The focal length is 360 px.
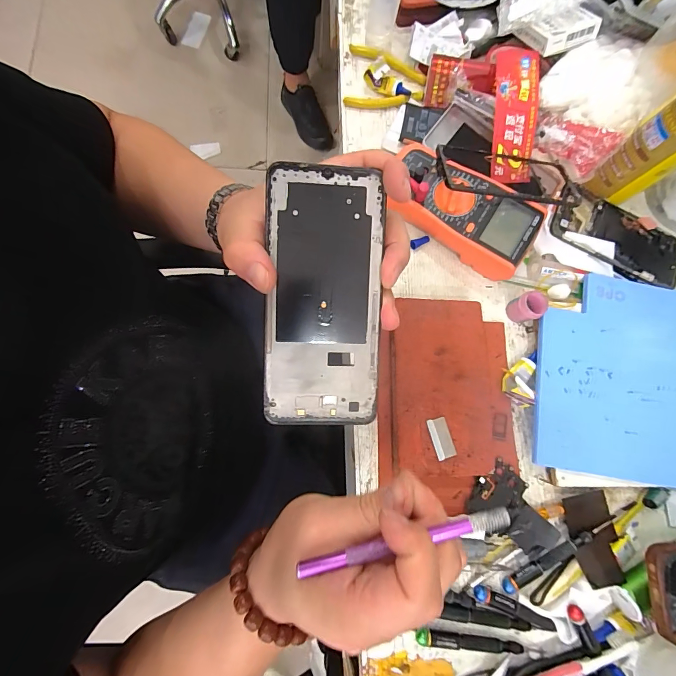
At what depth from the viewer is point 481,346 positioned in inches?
14.91

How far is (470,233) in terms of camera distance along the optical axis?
0.393 meters

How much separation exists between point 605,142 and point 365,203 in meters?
0.366

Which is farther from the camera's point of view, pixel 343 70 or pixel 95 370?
pixel 343 70

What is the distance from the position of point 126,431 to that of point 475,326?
336 mm

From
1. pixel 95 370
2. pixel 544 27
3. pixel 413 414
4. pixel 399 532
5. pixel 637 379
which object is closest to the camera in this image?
pixel 399 532

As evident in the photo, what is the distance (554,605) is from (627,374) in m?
0.250

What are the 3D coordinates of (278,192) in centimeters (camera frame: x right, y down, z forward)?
(-3.6, -8.9, 21.9)

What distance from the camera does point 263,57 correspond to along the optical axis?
4.747ft

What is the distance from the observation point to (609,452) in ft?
1.243

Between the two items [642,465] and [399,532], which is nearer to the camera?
[399,532]

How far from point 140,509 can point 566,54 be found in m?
0.671

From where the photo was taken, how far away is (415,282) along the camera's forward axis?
0.420 m

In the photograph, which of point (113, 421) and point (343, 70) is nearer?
point (113, 421)

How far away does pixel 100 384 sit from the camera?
0.261 m

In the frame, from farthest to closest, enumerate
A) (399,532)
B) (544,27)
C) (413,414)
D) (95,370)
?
(544,27)
(413,414)
(95,370)
(399,532)

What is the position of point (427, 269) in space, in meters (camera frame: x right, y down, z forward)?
(0.106, -0.081, 0.425)

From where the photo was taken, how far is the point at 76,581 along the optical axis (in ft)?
1.046

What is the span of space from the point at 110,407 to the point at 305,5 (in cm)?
134.6

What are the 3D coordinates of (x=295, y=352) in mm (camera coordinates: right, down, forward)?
(-27, 9, 228)

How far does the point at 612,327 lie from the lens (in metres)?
0.405

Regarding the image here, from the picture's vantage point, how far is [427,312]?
1.249 ft

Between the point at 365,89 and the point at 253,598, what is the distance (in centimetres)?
55.6
